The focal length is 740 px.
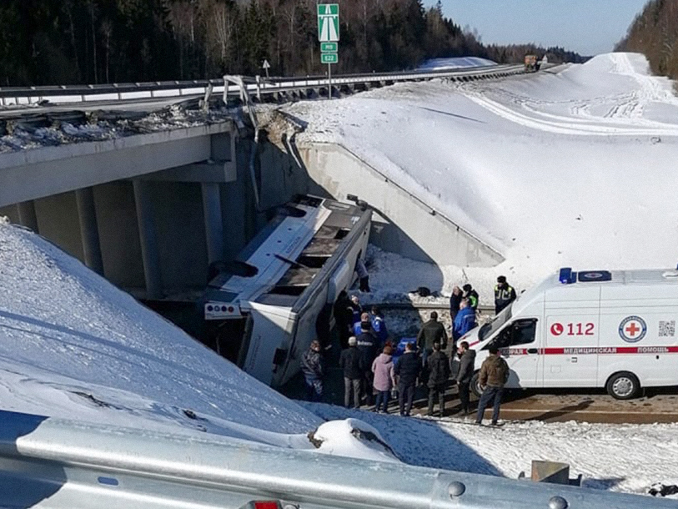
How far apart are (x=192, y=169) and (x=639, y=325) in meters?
14.6

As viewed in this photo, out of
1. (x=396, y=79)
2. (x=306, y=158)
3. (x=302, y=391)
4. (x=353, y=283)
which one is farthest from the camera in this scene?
(x=396, y=79)

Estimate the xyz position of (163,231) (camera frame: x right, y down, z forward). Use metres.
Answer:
(-5.88, -0.77, 24.92)

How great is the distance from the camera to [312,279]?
53.8 feet

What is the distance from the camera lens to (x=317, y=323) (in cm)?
1582

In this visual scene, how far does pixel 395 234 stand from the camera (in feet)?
75.6

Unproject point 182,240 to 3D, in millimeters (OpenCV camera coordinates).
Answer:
(-5243, -460, 24799)

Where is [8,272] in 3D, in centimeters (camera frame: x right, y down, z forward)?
(-430, 23, 970)

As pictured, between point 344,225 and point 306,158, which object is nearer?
point 344,225

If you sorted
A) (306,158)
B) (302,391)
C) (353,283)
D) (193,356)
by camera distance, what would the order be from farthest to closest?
(306,158) > (353,283) > (302,391) > (193,356)

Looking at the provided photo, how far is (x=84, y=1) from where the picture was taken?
193 feet

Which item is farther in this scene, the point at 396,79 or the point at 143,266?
the point at 396,79

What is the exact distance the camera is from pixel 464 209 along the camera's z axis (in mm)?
23355

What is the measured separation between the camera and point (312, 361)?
509 inches

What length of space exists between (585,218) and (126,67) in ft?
158

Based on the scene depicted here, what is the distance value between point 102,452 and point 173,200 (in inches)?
917

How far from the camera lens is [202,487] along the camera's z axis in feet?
6.86

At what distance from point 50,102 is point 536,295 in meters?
21.2

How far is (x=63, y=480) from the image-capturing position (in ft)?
7.20

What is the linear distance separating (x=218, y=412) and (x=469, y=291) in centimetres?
1074

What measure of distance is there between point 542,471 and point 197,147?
18122 mm

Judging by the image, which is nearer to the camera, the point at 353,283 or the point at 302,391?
the point at 302,391

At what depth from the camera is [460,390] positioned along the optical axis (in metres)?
12.8
